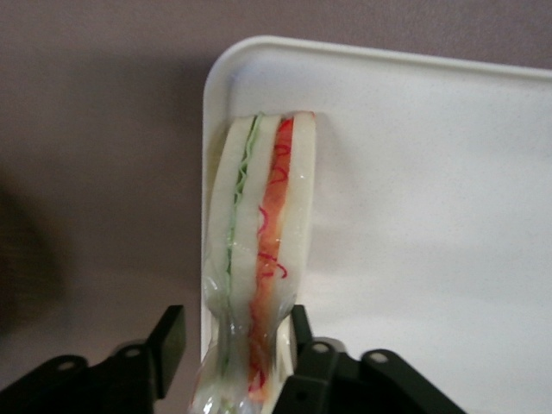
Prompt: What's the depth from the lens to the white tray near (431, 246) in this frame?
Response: Approximately 8.3 inches.

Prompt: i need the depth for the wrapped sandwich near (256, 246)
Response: Approximately 6.0 inches.

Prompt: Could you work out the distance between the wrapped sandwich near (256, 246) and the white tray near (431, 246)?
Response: Approximately 4.8 inches.

